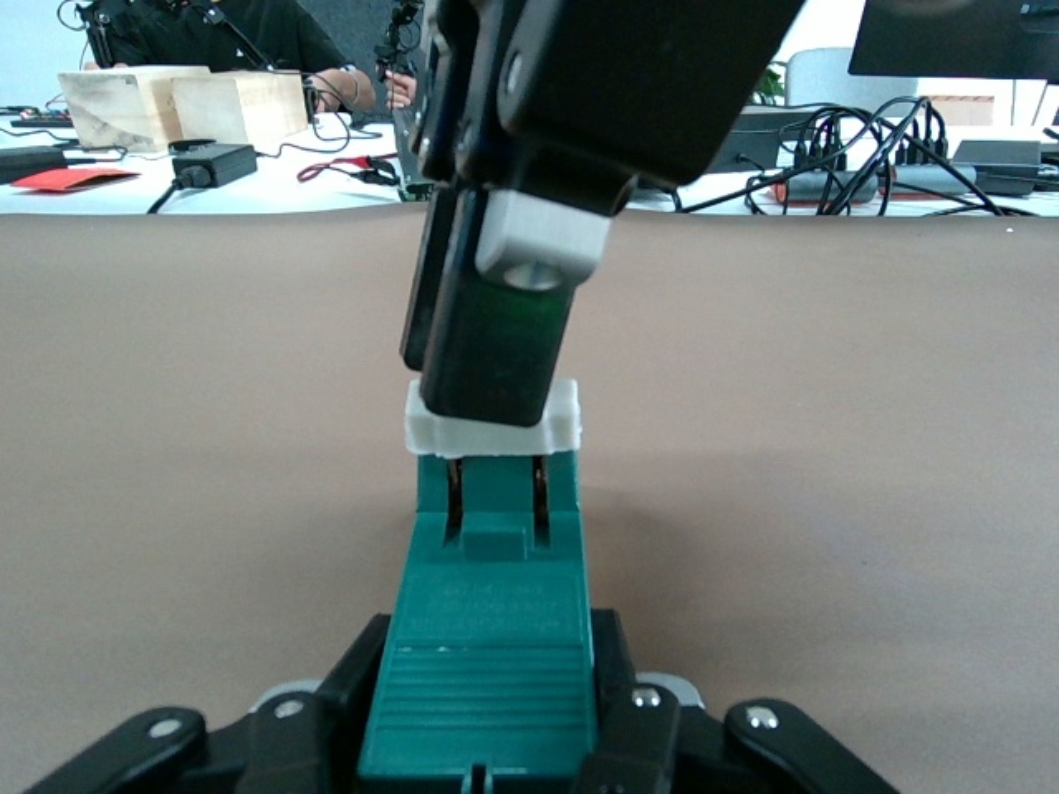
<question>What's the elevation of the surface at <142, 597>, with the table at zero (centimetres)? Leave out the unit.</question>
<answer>0.0</answer>
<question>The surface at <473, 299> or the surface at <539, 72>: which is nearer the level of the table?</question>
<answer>surface at <473, 299></answer>
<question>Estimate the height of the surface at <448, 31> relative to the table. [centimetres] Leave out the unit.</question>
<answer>14.0</answer>
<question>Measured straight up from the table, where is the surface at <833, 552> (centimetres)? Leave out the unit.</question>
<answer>0.0</answer>
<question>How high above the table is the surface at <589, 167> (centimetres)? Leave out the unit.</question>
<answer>12.0</answer>
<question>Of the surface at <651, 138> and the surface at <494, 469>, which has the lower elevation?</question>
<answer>surface at <494, 469></answer>
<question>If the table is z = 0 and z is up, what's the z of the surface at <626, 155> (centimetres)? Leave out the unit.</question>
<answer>12.3</answer>
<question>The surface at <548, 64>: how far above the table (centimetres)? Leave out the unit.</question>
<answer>13.6</answer>
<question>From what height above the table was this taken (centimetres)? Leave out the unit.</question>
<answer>14.0</answer>
